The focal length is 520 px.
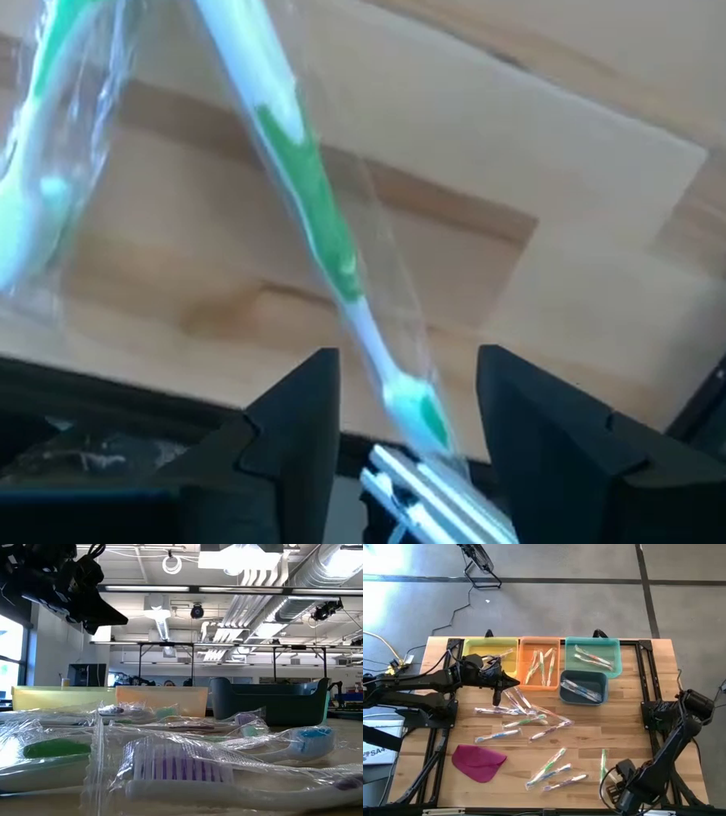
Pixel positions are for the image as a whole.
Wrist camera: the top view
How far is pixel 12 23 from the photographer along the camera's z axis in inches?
4.66

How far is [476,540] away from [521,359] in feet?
0.335

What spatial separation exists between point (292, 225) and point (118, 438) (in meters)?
0.100

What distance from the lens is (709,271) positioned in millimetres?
157

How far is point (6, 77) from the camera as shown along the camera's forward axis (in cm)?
12.4

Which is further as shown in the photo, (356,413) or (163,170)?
(356,413)

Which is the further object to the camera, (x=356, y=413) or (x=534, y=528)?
(x=356, y=413)

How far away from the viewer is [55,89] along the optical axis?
0.386ft

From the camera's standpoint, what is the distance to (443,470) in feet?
0.594

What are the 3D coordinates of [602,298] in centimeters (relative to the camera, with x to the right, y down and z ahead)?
(7.4, 0.8, 16.0)

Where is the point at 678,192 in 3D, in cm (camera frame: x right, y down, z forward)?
(8.9, -2.2, 14.5)

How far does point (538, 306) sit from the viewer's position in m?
0.160

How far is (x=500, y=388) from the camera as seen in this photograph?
9.0 cm

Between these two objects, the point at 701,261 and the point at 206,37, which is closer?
the point at 206,37

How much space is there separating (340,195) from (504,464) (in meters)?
0.080

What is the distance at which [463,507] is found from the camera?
176mm

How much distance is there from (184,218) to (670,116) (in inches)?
5.19
